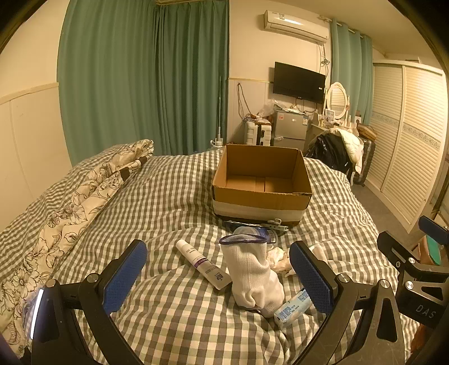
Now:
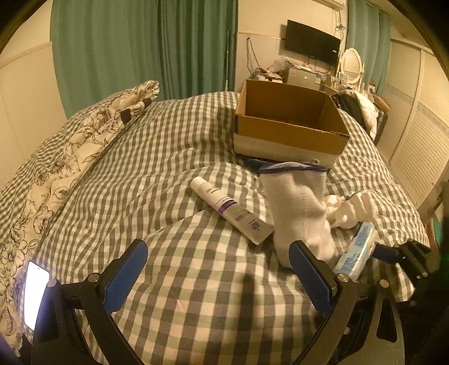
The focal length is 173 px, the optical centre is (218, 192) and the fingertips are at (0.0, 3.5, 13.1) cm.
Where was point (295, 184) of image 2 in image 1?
[241, 252]
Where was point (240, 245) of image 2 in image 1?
[207, 290]
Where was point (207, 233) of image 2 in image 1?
[185, 281]
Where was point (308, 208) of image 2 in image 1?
[250, 268]
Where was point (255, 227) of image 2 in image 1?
[219, 277]
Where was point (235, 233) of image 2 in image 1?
[205, 282]
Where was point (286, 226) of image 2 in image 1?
[237, 279]
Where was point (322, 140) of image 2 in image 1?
[286, 200]
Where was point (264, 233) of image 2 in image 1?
[225, 282]
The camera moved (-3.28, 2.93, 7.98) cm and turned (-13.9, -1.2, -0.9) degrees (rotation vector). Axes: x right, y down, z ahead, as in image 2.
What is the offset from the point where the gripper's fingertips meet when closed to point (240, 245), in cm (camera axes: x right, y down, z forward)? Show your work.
Match in image 1: (207, 290)
Lens distortion: large, but it mostly cancels out here
With the camera's turn undone = (207, 290) rotated by (13.9, 1.2, 0.9) degrees = (210, 240)
Parallax in x = 210 − 240 = -30 px
Pixels from centre = 210 − 218 = -8 px
Depth = (focal length × move right − pixels from centre × move ahead) / parallax = (173 × (-3.28) − (-8) × 7.98) / (-30) = (-567.44 − (-63.84)) / (-30) = -503.6 / (-30) = 16.8 cm
Right of the camera ≈ 2.2 cm
Down from the camera ≈ 5.4 cm
Offset = (right, down, depth) − fingertips = (2.2, 5.4, 16.8) − (0.0, 3.5, 13.1) = (2.2, 1.9, 3.7) cm
If I closed now, would that point be between the fingertips? no
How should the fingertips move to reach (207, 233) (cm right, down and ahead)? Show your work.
Match in image 1: (185, 281)
Lens distortion: too large to triangulate
Depth ≈ 16.7 cm
Right of the camera ≈ -1.0 cm
Down from the camera ≈ 4.1 cm
Offset = (right, down, depth) − fingertips = (-1.0, 4.1, 16.7) − (0.0, 3.5, 13.1) = (-1.0, 0.6, 3.6) cm
If I closed now, would that point be between the fingertips? no
